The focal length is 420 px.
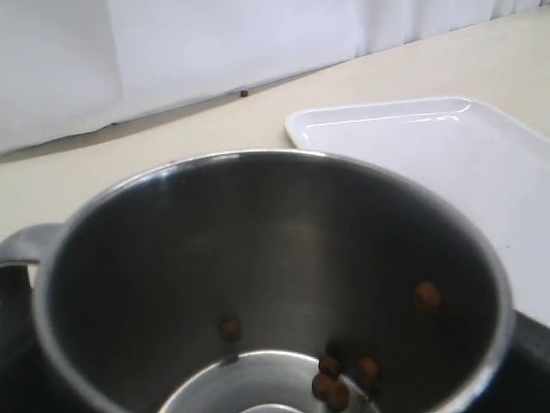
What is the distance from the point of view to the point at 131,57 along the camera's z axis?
334 millimetres

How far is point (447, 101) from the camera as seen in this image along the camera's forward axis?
15.27 inches

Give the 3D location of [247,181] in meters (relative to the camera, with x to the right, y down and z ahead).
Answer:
(-0.007, -0.002, 0.120)

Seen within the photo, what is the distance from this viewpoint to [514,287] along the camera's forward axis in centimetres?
21.2

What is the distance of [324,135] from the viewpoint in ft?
1.130

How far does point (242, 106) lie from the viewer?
0.397 meters

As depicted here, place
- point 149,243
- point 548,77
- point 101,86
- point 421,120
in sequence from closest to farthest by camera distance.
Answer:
point 149,243 < point 101,86 < point 421,120 < point 548,77

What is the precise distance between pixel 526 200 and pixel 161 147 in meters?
0.259

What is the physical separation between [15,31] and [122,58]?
0.237ft

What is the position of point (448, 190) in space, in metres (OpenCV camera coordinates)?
(0.117, 0.002, 0.284)

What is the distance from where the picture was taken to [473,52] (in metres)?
0.550

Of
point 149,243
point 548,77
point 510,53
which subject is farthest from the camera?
point 510,53

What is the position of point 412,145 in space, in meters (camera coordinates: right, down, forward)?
(0.110, -0.032, 0.334)

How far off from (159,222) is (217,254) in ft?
0.068

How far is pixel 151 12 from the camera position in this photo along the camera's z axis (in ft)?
1.083

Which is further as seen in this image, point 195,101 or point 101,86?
point 195,101

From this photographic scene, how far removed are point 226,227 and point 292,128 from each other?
8.89 inches

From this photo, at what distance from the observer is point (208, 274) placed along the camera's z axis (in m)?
0.126

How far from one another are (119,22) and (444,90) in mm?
315

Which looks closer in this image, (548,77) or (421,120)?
(421,120)

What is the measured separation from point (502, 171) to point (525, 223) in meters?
0.059

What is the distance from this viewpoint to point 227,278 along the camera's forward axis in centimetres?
12.8

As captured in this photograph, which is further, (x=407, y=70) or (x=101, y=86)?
(x=407, y=70)
